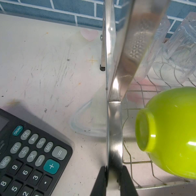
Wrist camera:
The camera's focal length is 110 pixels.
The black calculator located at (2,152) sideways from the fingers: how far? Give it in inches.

About 6.7 in to the left.

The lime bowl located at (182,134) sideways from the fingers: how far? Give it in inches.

About 2.4 in to the right.

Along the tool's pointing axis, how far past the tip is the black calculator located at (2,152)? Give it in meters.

0.064 m forward.

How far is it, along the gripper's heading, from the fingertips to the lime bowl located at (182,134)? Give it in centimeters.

1.2 cm more.

